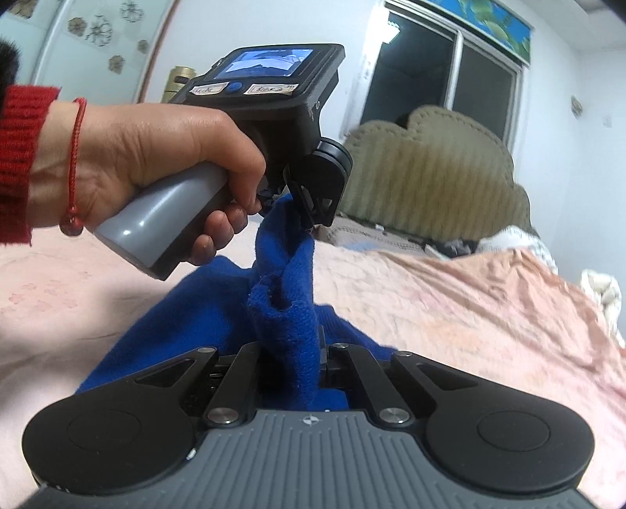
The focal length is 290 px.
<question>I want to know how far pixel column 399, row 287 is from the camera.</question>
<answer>Somewhere near 48.3 cm.</answer>
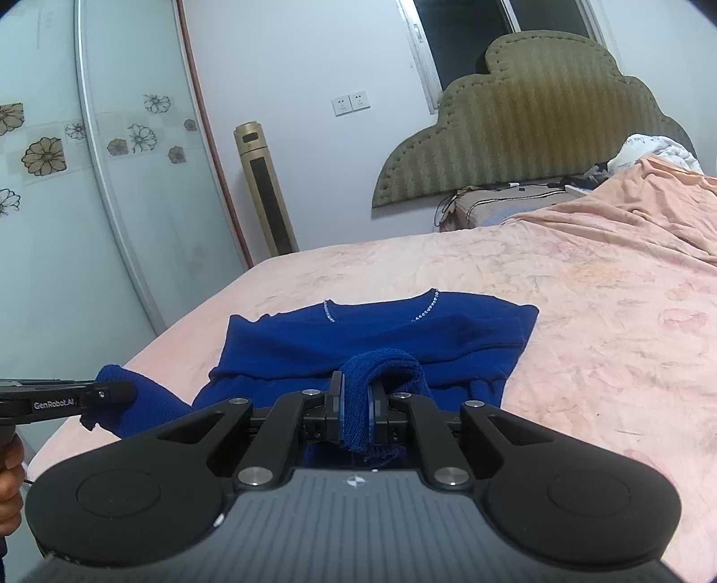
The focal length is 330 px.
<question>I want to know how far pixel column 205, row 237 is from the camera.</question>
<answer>Somewhere near 141.0 cm.</answer>
